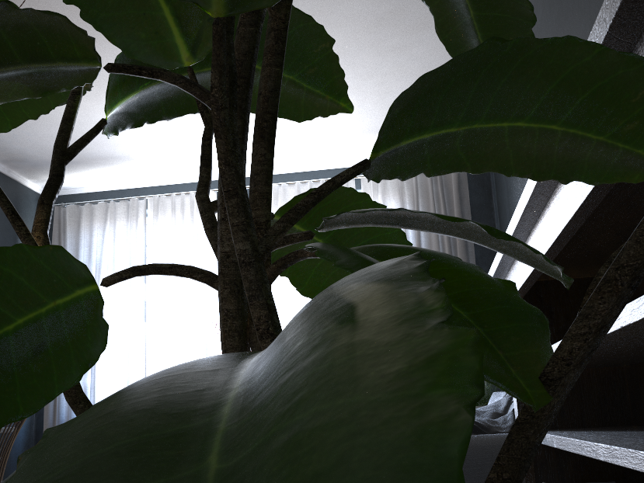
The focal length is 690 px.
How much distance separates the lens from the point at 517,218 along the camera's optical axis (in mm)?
1676

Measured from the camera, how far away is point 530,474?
88.9 inches

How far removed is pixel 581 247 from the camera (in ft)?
6.47

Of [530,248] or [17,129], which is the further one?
[17,129]

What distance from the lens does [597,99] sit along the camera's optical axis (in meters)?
0.40

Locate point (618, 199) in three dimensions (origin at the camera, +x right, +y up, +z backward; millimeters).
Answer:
(659, 94, -1527)

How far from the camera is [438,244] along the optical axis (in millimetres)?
5893

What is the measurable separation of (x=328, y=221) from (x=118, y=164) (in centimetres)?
616

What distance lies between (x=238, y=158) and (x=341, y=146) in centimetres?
577

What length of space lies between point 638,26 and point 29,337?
774mm

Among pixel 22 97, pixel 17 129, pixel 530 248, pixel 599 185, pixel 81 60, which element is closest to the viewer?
pixel 530 248

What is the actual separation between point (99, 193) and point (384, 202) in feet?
9.21

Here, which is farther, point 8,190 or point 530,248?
point 8,190

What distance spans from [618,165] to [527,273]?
1486 mm

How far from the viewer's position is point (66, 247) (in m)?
6.51

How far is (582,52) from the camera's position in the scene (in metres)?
0.38

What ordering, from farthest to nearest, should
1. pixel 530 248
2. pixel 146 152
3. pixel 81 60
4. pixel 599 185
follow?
1. pixel 146 152
2. pixel 599 185
3. pixel 81 60
4. pixel 530 248

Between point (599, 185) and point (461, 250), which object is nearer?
point (599, 185)

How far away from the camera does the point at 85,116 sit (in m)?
5.25

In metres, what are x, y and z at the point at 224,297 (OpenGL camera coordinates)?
(-0.05, -0.03, -0.39)

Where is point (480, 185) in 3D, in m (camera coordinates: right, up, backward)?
(1.42, 0.50, -6.19)

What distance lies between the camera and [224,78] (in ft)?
1.05

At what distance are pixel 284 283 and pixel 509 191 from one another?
2.10 meters
